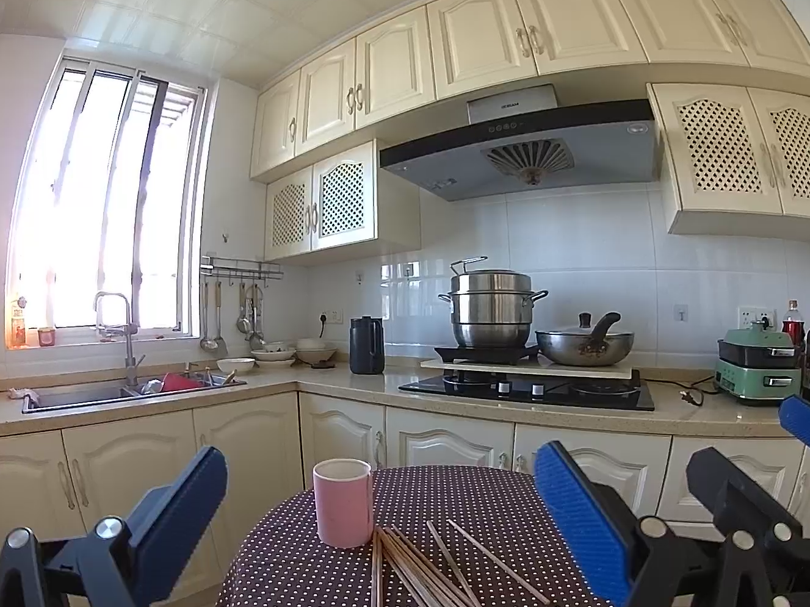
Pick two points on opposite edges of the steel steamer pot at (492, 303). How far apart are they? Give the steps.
Actual size ~ 28.9 cm
Edges: (449, 291), (531, 326)
Size in pixels = sqrt((531 - 449)**2 + (326 - 291)**2) = 89 px
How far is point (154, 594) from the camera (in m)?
0.062
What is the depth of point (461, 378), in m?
1.183
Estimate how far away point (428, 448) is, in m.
1.032
